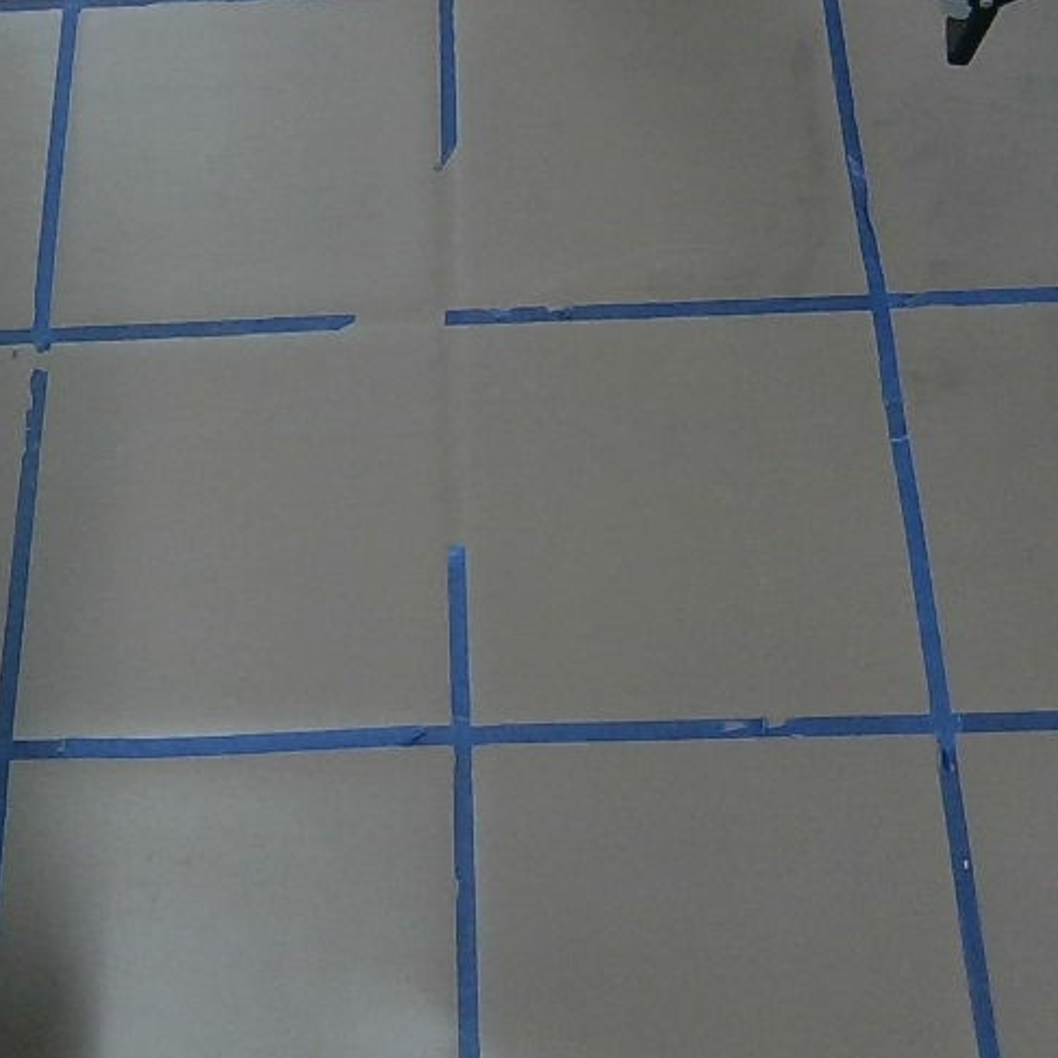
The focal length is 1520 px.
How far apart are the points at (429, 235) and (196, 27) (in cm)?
21.8
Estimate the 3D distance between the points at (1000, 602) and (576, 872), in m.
0.264
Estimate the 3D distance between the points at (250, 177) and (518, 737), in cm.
37.4
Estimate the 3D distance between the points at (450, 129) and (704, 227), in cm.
16.8
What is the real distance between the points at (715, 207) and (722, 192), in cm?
1.1
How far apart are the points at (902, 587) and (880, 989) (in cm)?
19.9
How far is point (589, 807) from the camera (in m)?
0.768
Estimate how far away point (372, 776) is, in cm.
77.7
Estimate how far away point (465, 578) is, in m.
0.819
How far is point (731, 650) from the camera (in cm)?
79.6
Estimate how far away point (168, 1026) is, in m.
0.738
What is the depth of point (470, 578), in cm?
81.9
